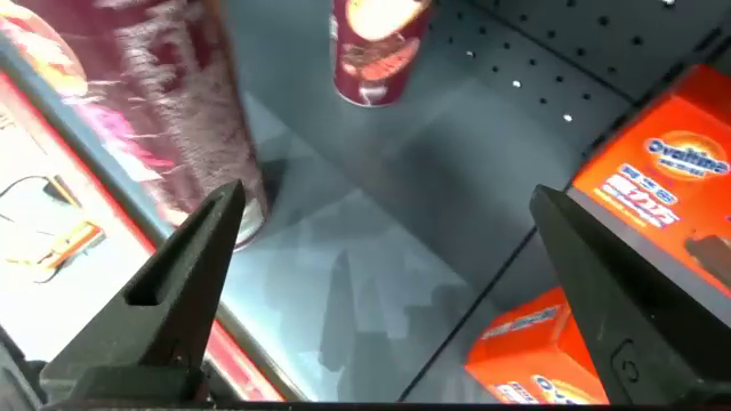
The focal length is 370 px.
- measured distance the surface at (195,250) to the surface at (586,79): 319 millimetres
- range offset the surface at (674,264) behind the surface at (195,250): 202 millimetres
- farther target (the surface at (346,362), the surface at (586,79)): the surface at (586,79)
- estimated depth of the surface at (241,290): 241 millimetres
